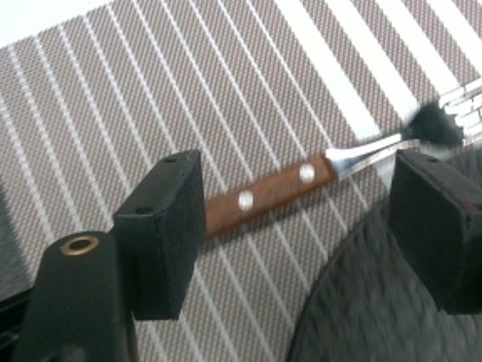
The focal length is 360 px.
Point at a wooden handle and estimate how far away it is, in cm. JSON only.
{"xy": [236, 206], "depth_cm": 19.4}
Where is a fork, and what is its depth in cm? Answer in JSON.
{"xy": [457, 119], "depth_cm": 20.7}
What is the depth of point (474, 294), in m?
0.084
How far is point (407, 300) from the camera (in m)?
0.159
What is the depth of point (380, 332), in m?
0.155
